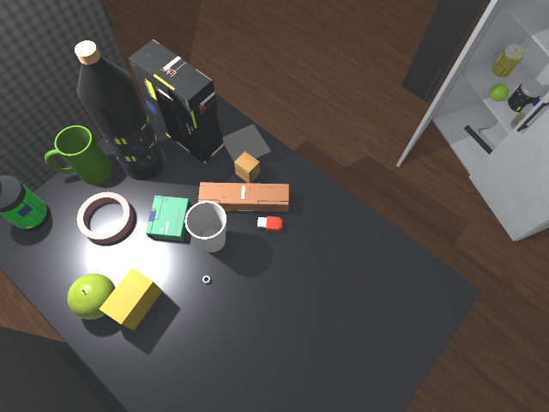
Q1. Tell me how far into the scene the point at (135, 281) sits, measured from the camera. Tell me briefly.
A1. Looks like 677 millimeters.

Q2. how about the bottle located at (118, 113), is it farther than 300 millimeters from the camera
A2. Yep.

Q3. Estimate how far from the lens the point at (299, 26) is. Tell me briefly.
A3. Estimated at 2166 millimeters.

